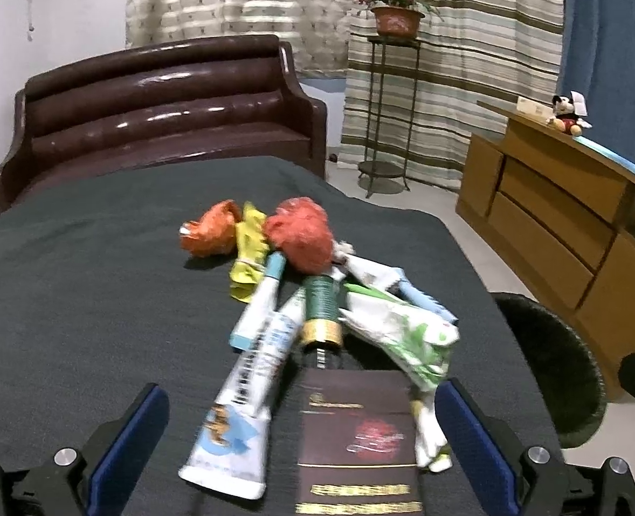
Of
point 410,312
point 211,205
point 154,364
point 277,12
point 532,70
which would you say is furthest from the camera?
point 277,12

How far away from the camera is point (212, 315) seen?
217mm

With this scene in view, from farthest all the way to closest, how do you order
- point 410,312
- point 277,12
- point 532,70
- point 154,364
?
point 277,12, point 532,70, point 154,364, point 410,312

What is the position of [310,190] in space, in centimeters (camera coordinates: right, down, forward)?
(-1.0, -9.6, 46.3)

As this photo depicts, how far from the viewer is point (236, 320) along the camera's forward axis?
0.703 feet

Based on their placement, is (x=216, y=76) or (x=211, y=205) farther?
(x=216, y=76)

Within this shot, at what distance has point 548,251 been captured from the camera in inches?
41.68

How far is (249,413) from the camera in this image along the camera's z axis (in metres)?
0.135

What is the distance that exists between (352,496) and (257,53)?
2.346m

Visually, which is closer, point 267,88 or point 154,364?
point 154,364

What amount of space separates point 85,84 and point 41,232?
6.410ft

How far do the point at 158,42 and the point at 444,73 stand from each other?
74.81 inches

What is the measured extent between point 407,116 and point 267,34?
42.94 inches

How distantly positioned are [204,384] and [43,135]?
230.0cm

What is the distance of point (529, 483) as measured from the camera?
5.2 cm

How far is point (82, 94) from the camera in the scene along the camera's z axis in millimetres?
1500

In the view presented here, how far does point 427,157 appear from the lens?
2007 mm

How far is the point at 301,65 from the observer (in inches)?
80.53

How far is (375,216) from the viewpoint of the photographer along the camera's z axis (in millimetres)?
356

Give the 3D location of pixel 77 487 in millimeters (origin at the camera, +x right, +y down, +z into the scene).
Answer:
(-55, 51, 46)

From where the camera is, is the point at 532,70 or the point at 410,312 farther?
the point at 532,70

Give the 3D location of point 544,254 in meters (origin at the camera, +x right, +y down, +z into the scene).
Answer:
(0.897, -0.041, 1.085)

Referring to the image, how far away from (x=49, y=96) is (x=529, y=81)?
2888 mm
